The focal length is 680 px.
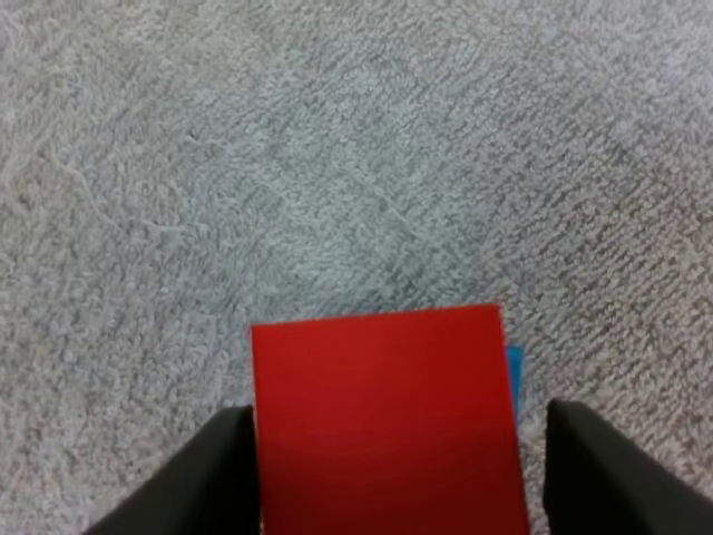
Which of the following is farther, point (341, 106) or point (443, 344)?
point (341, 106)

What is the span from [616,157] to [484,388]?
10.1cm

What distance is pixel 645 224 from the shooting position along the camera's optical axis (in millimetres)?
174

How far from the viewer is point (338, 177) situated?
17.9cm

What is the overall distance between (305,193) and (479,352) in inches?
3.55

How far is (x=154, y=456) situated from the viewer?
0.172 m

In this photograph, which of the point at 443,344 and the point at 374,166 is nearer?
the point at 443,344

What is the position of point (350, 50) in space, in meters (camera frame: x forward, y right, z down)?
(0.183, -0.004, -0.061)

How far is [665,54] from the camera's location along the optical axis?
17.9 centimetres

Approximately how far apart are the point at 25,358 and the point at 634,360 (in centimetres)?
15.6

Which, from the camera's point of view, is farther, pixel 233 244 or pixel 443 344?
pixel 233 244

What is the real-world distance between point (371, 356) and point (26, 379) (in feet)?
0.382

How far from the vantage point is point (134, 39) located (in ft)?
0.610

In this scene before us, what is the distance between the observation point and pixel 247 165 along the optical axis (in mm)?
180

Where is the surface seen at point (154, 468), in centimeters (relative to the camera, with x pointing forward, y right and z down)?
(17.2, -5.3, 4.8)

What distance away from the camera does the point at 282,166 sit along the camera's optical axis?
0.180 metres

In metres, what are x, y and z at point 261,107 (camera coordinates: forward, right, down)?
(0.182, -0.028, -0.046)

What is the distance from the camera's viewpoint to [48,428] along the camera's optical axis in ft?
0.575

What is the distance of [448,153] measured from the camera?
0.586ft

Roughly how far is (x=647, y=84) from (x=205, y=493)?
0.153 meters
